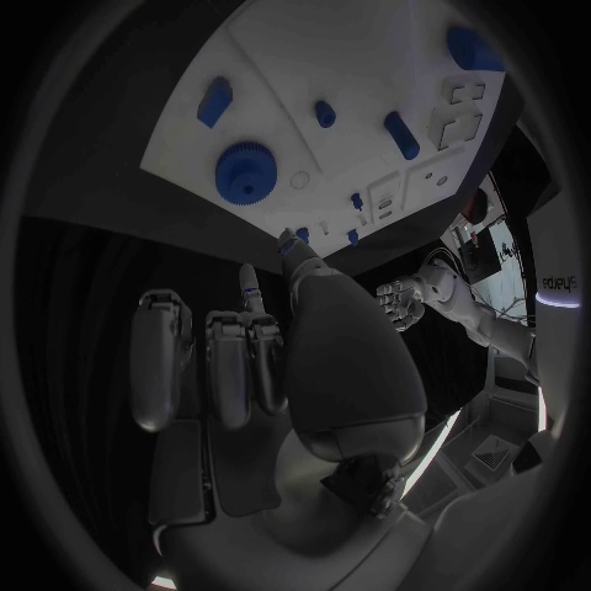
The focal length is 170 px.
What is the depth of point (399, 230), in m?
0.381
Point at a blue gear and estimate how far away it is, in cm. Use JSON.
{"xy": [246, 171], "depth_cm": 12.2}
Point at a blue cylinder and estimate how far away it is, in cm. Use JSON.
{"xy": [400, 134], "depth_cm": 9.6}
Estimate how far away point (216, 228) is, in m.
0.202
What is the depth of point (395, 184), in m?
0.193
